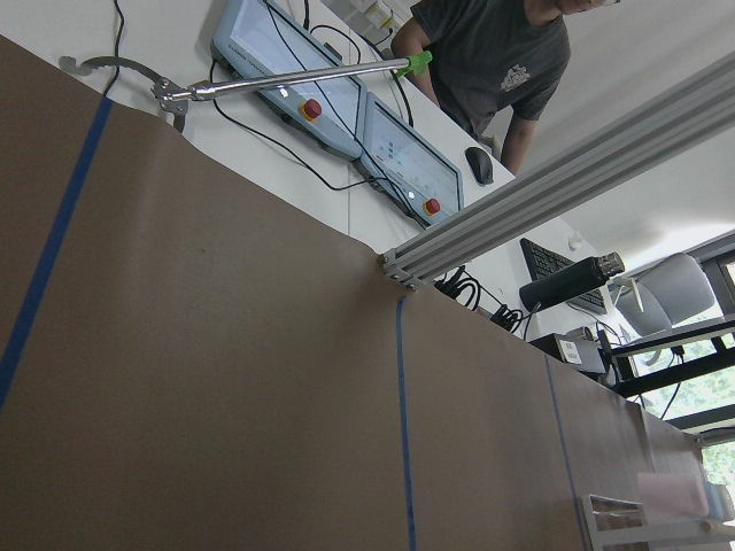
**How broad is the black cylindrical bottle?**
6 cm

